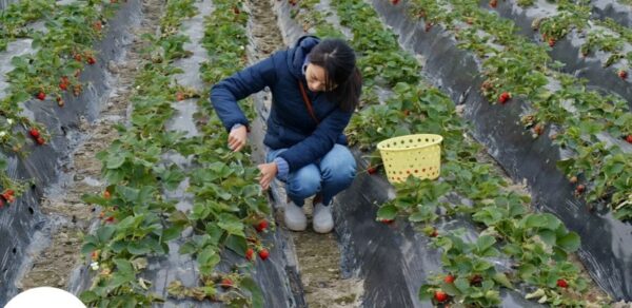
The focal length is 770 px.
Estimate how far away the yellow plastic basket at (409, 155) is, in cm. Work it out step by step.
Edge pixels: (376, 147), (441, 147)
Physical span ≈ 37.2 cm
Span in the image = 441 - 376 = 65 px
Distance from the camera = focal length * physical span / span in the image = 770 * 37.2 / 65 = 440.7 cm
